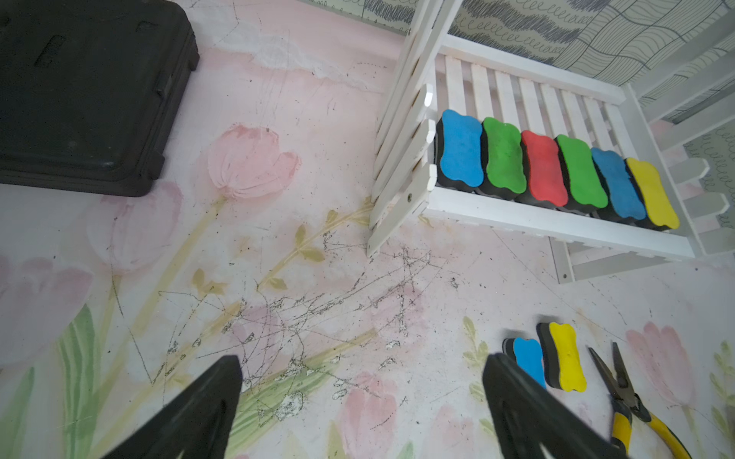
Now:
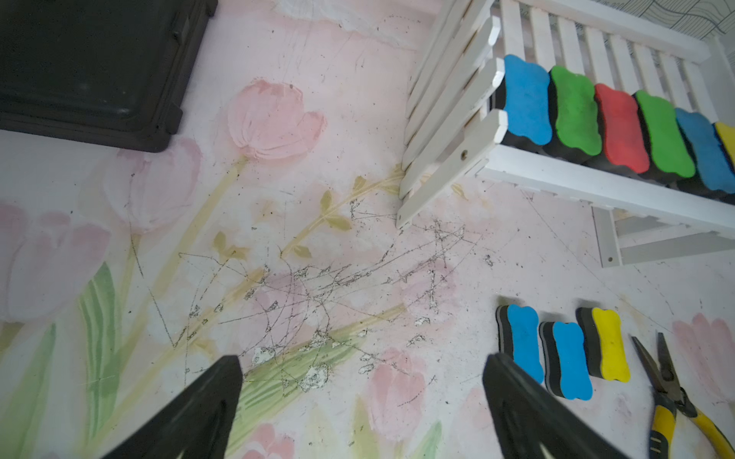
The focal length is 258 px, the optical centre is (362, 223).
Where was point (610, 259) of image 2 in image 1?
[564, 276]
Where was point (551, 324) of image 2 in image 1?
[512, 340]
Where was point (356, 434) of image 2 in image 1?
out of view
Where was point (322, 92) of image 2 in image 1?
[296, 134]
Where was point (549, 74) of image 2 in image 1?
[482, 124]
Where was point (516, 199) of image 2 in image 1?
[478, 224]
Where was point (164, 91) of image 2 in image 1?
[147, 142]
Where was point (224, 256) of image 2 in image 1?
[202, 292]
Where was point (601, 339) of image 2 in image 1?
[559, 351]
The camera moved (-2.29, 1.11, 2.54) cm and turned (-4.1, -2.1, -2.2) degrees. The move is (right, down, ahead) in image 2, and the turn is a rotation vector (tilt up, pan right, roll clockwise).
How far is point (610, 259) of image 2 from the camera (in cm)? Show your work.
In image 1: (564, 276)
Lens distortion: small
Without the rotation = (564, 276) rotated by (4.1, 2.1, 2.2) degrees = (575, 266)
Disparity in x = 575 − 610 = -35 px
Pixels from centre = 575 − 362 = 213 px
Depth = (focal length × move right − pixels from centre × move ahead) / disparity = (258 × (-2.29) − 213 × 2.54) / (-35) = (-590.82 − 541.02) / (-35) = -1131.84 / (-35) = 32.3 cm
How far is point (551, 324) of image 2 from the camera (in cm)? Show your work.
In image 1: (512, 340)
Lens distortion: small
Without the rotation = (512, 340) rotated by (4.1, 2.1, 2.2) degrees = (516, 326)
Disparity in x = 516 − 551 = -35 px
Pixels from centre = 516 − 362 = 154 px
Depth = (focal length × move right − pixels from centre × move ahead) / disparity = (258 × (-2.29) − 154 × 2.54) / (-35) = (-590.82 − 391.16) / (-35) = -981.98 / (-35) = 28.1 cm
